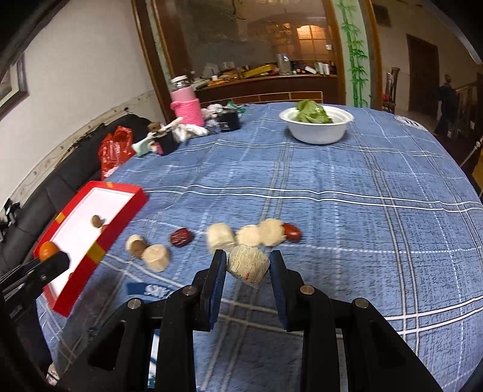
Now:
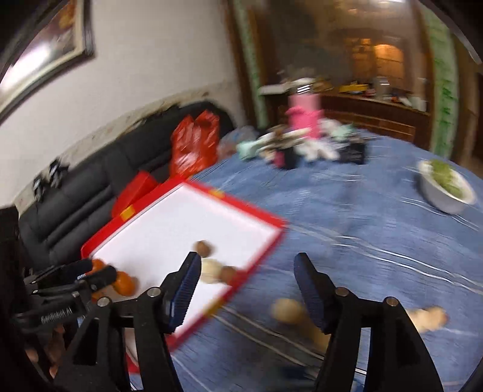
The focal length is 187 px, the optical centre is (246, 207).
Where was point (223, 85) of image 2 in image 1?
[144, 96]
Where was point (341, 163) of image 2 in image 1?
[209, 135]
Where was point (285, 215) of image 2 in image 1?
[153, 186]
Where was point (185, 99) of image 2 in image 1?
[109, 118]
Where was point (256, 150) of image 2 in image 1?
[147, 146]
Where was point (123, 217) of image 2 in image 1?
[57, 223]
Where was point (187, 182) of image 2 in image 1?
[96, 185]
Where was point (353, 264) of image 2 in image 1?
[187, 203]
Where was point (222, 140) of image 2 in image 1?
hidden
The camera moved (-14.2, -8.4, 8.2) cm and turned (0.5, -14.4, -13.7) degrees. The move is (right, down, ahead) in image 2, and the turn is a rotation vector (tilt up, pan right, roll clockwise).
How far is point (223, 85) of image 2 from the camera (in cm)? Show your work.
In image 1: (144, 96)
Lens distortion: too large to triangulate
Depth ≈ 150.1 cm
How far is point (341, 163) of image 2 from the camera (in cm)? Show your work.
In image 1: (209, 135)
Lens distortion: too large to triangulate
Depth ≈ 36.1 cm
